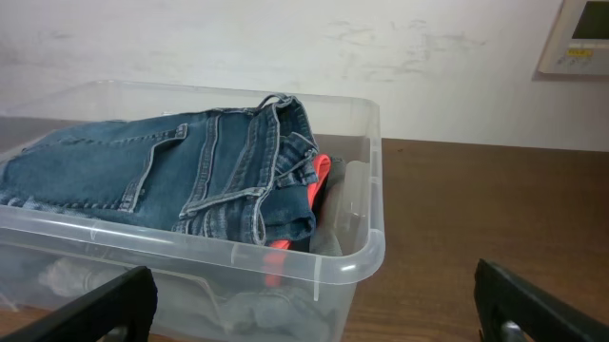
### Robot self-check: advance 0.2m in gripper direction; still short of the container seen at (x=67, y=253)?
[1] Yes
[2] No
2

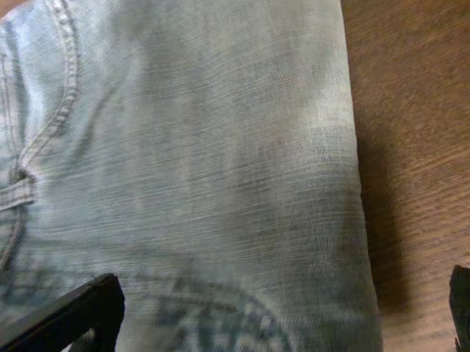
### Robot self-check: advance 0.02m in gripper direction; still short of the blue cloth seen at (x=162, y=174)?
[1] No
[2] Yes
2

